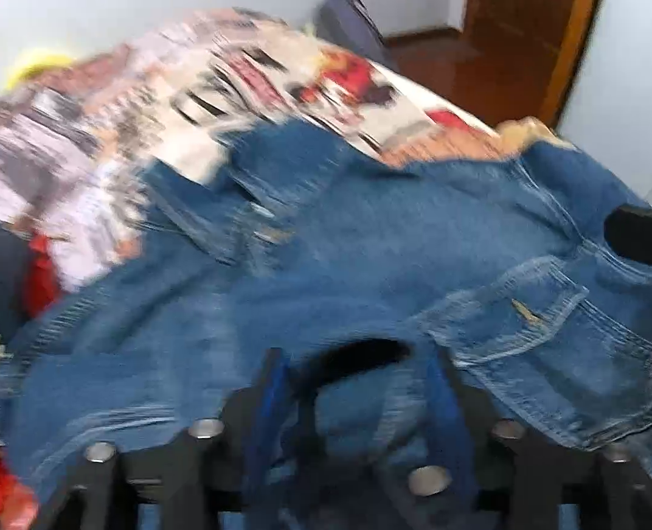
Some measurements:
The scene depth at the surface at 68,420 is one hundred seventy-one millimetres.
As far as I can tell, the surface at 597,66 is seven hundred seventy-seven millimetres from the camera.
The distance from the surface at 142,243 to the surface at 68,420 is one hundred thirty-seven millimetres.
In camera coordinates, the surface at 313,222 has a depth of two hundred eighty millimetres.
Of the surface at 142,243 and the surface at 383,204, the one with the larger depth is the surface at 383,204.
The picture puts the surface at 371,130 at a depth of three hundred seventy-six millimetres.
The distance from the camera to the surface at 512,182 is three hundred fifteen millimetres.
